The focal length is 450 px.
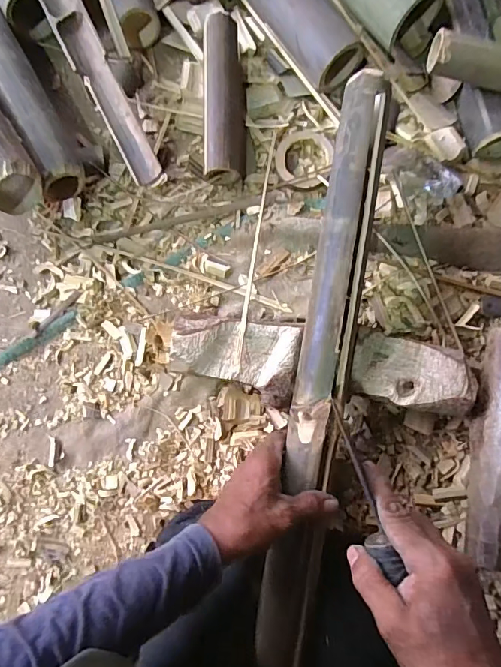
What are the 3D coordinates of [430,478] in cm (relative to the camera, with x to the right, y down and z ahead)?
(20.4, 16.5, 50.9)

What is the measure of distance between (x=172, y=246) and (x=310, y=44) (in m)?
0.288

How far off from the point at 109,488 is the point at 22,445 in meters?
0.117

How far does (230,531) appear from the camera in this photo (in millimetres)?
372

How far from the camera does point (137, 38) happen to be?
1.992 feet

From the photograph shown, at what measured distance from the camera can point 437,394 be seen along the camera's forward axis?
47.3 cm

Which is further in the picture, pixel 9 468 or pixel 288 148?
pixel 288 148

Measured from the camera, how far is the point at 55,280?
559 millimetres

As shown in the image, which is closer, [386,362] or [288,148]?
[386,362]

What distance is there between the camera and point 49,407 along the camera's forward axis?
1.753ft

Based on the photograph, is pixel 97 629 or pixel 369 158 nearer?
pixel 97 629

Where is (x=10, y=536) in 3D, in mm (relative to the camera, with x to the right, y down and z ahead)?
(-275, 233, 506)

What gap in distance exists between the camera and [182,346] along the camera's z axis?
481 millimetres

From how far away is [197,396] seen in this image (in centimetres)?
53.1

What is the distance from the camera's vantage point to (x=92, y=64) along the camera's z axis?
21.37 inches

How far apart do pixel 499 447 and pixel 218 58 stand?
1.763 ft

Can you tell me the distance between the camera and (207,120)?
548 mm

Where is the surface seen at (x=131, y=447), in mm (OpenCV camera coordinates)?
(-141, 135, 524)

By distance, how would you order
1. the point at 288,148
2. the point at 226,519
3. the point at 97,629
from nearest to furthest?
1. the point at 97,629
2. the point at 226,519
3. the point at 288,148

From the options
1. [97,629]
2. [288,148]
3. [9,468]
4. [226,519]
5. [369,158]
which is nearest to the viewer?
[97,629]

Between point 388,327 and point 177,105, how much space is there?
0.393 metres

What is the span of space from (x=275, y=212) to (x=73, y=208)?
25.4cm

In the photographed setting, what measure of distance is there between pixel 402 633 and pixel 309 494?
5.48 inches
